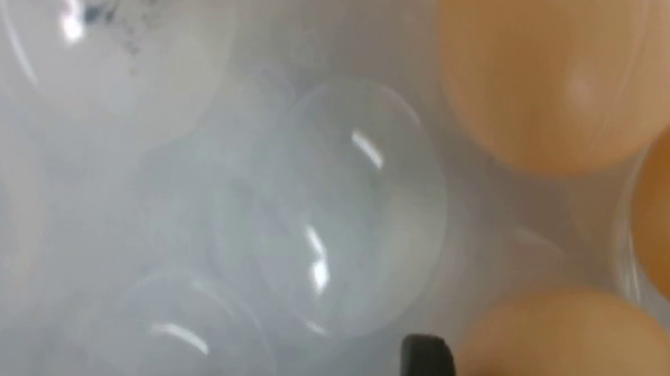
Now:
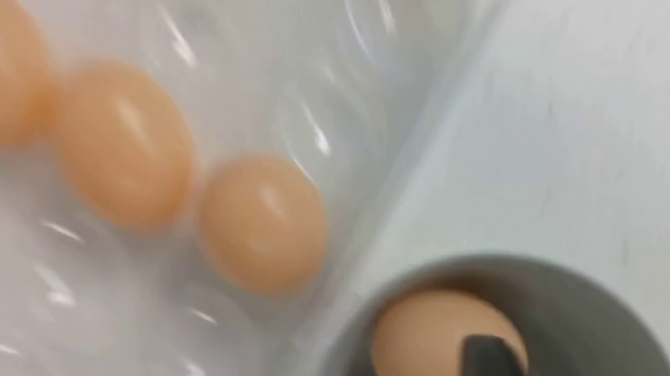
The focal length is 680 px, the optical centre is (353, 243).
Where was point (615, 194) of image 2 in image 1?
out of view
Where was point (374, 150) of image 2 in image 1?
out of view
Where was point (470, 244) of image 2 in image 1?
out of view
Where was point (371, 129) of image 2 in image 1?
out of view
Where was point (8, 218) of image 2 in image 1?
[186, 41]
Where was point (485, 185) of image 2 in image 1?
out of view
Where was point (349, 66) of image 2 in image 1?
out of view
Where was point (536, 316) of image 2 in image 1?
out of view
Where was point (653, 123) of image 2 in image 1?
out of view
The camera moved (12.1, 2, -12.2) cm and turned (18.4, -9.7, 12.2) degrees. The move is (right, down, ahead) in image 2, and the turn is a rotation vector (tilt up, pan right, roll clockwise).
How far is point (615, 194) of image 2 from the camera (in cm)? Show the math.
Same point in image 1: out of view, so can't triangulate
Depth by eye ≈ 25.8 cm
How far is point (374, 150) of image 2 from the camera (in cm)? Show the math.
Same point in image 1: out of view, so can't triangulate
Depth by eye ≈ 26.0 cm
